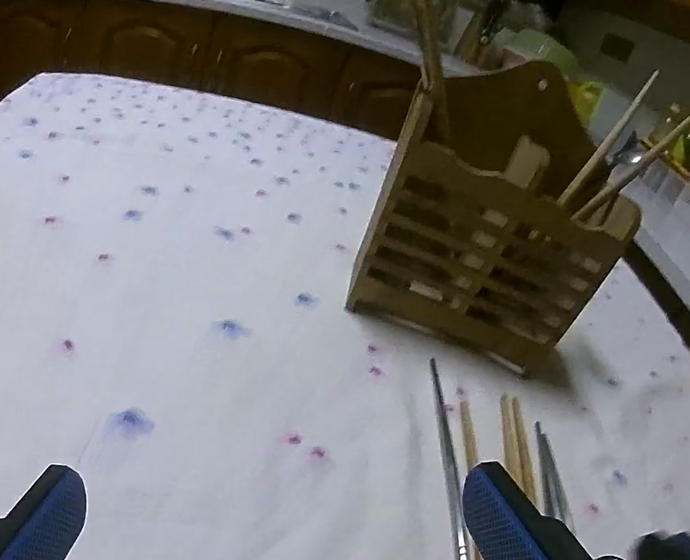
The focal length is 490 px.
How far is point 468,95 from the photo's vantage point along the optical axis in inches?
11.42

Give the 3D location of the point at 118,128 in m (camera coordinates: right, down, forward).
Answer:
(-0.207, -0.148, 0.415)

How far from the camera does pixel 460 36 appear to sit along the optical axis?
1558 mm

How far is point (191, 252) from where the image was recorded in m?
0.300

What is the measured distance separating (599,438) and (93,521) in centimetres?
31.0

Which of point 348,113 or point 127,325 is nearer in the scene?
point 127,325

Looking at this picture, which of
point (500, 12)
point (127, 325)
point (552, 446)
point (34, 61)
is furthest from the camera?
point (500, 12)

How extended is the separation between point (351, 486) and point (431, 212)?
15.1cm

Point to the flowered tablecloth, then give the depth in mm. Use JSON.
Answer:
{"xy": [134, 326], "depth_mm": 235}

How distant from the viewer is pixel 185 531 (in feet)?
0.530

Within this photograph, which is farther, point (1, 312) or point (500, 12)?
point (500, 12)

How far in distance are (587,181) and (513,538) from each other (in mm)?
273

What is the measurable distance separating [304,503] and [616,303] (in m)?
0.436

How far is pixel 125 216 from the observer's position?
1.010 ft

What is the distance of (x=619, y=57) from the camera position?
1.432 m

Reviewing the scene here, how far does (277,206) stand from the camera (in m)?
0.385

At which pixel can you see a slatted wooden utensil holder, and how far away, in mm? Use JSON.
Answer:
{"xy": [490, 266], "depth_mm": 284}

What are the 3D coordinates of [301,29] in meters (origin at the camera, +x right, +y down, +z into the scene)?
(-0.092, -0.651, 1.162)

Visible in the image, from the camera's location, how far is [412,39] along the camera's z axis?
1.543m
